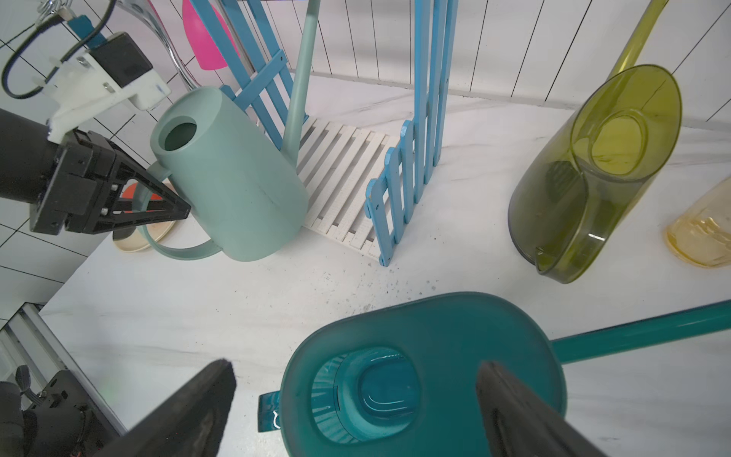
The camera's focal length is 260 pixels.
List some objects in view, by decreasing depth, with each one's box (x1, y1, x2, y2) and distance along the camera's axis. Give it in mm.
blue white wooden rack: [191, 0, 458, 266]; 533 mm
yellow transparent cup: [508, 65, 682, 283]; 254 mm
teal watering can: [258, 292, 731, 457]; 188 mm

